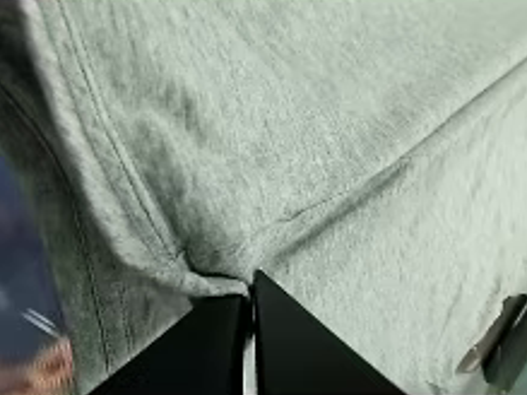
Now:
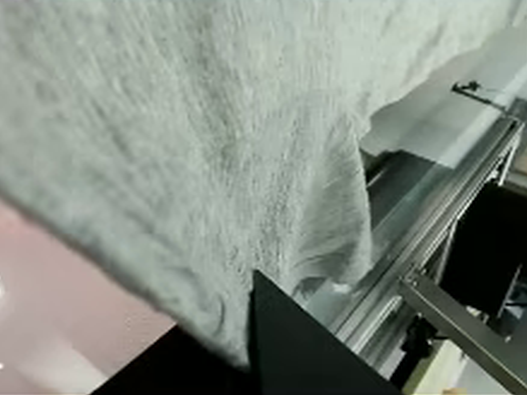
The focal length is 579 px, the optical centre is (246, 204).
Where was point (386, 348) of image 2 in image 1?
out of view
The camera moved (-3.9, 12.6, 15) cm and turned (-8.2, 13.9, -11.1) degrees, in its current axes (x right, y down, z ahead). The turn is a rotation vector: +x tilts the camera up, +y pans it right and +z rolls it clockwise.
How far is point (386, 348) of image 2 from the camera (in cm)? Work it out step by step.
In image 1: out of view, so can't triangulate
Estimated depth ≈ 62.8 cm
